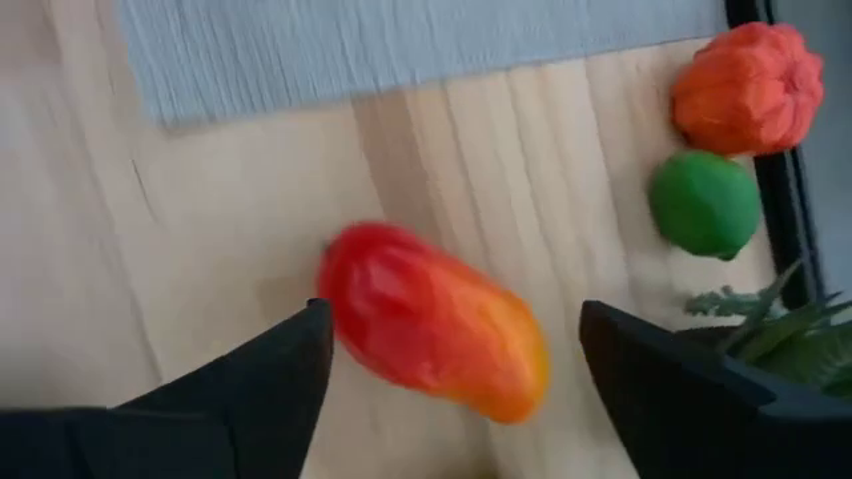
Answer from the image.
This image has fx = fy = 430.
[request] If a tag for the gripper must sit beside it facing away from the lime, should it go on the gripper's left or right side?
Options: left | right
[reply] left
[request] Would the lime survive a crop that discards everything to the left of the gripper?
Options: no | yes
[reply] yes
